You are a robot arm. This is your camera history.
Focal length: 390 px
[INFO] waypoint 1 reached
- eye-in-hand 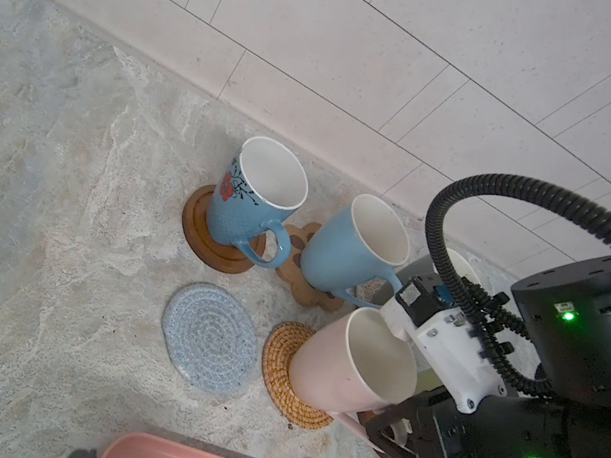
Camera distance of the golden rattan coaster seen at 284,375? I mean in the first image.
43.0 centimetres.
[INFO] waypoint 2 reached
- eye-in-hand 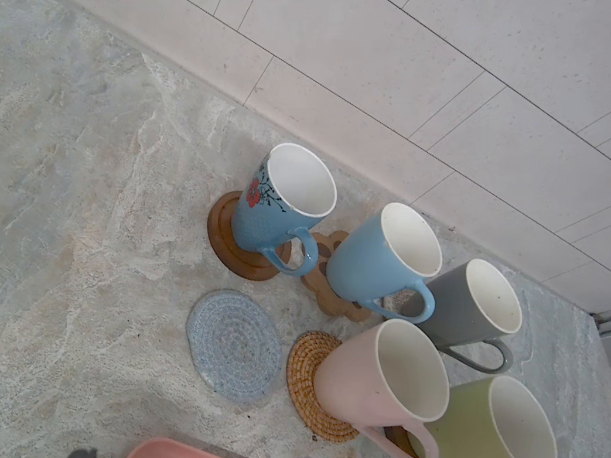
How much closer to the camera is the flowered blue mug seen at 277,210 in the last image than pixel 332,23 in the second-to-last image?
16.3 centimetres.
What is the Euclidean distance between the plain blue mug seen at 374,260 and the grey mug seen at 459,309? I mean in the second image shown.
11.4 centimetres.
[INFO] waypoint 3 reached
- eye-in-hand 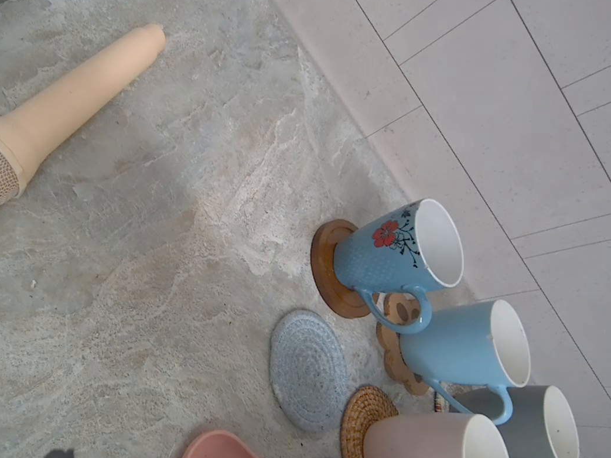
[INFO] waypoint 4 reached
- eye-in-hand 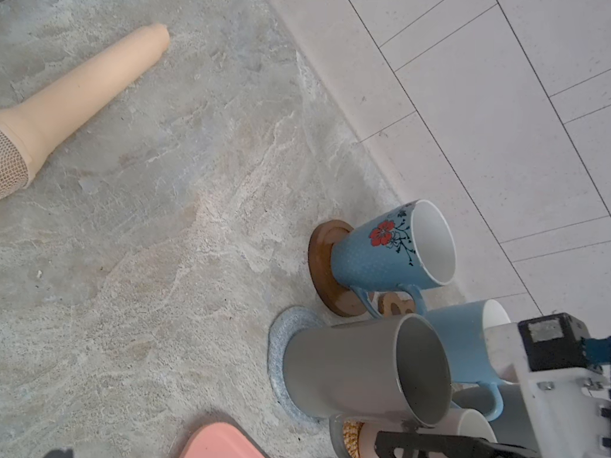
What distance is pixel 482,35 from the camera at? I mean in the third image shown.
54.7 centimetres.
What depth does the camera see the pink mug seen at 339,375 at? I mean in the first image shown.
36.6 centimetres.
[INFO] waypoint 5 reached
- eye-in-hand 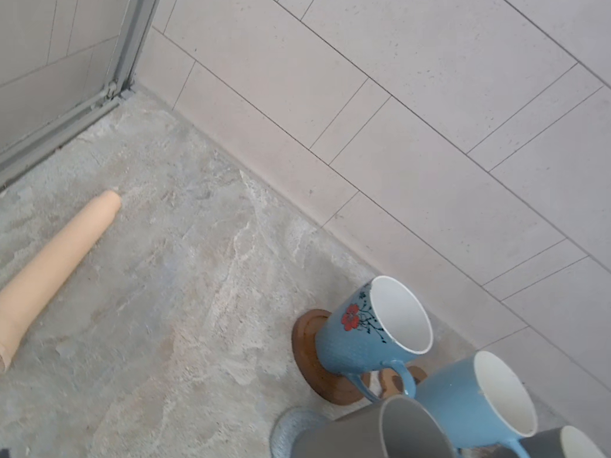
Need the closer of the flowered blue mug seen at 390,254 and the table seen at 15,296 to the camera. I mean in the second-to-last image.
The table.
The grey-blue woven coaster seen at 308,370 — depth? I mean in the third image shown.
40.6 centimetres.
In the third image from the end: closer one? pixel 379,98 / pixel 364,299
Pixel 364,299.
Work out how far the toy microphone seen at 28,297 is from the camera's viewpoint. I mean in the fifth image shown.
27.0 centimetres.
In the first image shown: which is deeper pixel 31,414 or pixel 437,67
Pixel 437,67.
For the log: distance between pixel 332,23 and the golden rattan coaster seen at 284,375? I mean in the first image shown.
41.6 centimetres.
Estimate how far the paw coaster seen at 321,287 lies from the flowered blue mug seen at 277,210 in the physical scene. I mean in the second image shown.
15.4 centimetres.
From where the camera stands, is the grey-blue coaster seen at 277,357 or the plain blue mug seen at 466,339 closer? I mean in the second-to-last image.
The grey-blue coaster.
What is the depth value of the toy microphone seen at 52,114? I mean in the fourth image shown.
24.1 centimetres.
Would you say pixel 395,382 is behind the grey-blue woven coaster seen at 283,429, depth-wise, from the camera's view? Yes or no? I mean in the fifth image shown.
Yes.
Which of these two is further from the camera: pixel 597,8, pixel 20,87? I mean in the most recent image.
Pixel 597,8.
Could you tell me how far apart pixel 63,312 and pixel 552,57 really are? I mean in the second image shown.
61.8 centimetres.
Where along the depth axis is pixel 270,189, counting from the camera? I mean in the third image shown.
44.4 centimetres.
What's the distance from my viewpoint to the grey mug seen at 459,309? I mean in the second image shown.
49.8 centimetres.
